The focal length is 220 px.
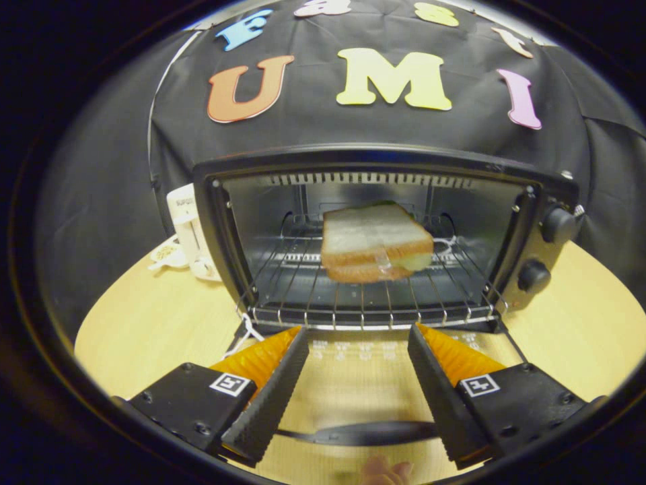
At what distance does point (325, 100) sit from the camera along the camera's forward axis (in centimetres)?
52.8

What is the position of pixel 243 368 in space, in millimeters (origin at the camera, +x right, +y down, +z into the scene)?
(-45, 72, 91)

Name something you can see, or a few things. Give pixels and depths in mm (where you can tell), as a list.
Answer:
- wire rack (362, 296)
- door handle (369, 434)
- toaster oven (383, 161): 124 mm

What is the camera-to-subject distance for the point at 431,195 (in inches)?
13.64

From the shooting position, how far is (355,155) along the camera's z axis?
12.4 cm

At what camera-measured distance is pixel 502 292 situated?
0.527 feet

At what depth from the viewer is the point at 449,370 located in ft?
0.25

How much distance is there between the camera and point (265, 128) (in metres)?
0.58

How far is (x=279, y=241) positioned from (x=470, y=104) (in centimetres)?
71.5

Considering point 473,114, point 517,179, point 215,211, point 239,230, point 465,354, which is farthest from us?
point 473,114

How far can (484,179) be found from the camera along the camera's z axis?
0.12 m

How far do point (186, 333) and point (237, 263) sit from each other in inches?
6.12

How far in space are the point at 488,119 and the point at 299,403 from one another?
2.826 feet

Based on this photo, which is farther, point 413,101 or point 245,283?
point 413,101

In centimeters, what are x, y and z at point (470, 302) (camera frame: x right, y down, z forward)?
(15.6, 7.4, 19.0)

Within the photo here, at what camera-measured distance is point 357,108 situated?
0.53m

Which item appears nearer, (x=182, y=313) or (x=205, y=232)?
(x=205, y=232)

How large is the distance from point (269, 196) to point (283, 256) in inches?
3.72
